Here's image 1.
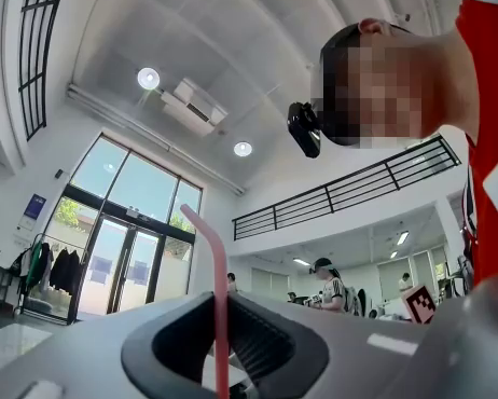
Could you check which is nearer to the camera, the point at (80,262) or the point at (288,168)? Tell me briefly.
Going with the point at (80,262).
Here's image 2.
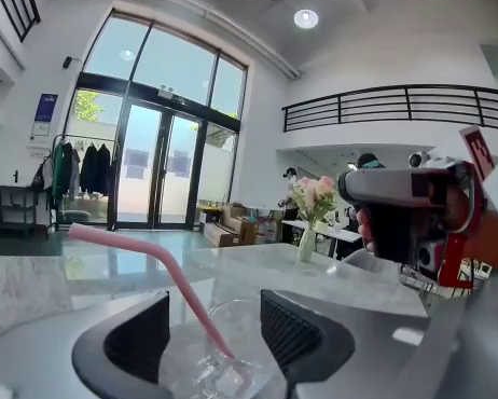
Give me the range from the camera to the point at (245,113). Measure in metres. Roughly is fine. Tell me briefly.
Close to 3.8 metres.
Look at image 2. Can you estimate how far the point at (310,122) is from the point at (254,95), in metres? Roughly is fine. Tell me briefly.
Around 1.6 metres, point to point.
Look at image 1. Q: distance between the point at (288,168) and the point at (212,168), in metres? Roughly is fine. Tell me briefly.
Roughly 2.4 metres.
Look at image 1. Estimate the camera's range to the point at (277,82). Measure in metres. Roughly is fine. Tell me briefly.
Estimated at 4.2 metres.
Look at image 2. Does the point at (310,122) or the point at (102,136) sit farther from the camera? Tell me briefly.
Farther: the point at (310,122)
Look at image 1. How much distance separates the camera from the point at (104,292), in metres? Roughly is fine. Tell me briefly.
Around 2.1 metres.
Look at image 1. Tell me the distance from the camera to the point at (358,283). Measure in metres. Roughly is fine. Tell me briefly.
Looks like 5.8 metres.
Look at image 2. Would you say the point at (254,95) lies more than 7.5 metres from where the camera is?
No.
